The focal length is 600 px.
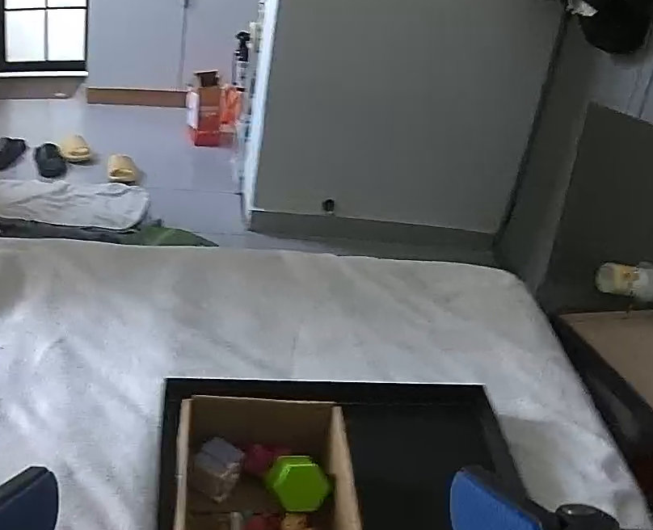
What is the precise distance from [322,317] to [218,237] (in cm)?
111.4

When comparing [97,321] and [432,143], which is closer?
[97,321]

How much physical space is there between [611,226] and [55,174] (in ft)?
6.127

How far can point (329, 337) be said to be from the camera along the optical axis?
863 mm

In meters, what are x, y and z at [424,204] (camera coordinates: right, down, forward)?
(0.342, -0.214, 2.082)

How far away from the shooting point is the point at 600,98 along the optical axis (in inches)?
63.31

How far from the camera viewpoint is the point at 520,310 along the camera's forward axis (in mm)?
997

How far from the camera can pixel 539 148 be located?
1949 millimetres

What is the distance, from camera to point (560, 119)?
72.09 inches

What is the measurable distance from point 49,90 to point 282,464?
2991 mm

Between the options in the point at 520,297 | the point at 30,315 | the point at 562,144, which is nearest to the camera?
the point at 30,315

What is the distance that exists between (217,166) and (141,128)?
0.515 meters

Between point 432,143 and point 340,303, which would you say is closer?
point 340,303

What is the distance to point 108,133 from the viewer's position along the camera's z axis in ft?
8.255

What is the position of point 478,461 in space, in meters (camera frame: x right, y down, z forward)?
(0.191, 0.235, 0.697)

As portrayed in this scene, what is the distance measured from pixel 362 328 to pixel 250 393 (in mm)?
248

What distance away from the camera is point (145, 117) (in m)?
2.723

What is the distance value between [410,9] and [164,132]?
1336 millimetres

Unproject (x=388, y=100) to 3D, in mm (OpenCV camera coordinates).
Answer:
(201, -519, 1859)

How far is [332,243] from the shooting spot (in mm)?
2023

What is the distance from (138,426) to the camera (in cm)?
65.0

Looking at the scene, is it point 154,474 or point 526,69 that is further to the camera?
point 526,69

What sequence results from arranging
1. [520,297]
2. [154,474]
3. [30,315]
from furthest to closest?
[520,297] → [30,315] → [154,474]
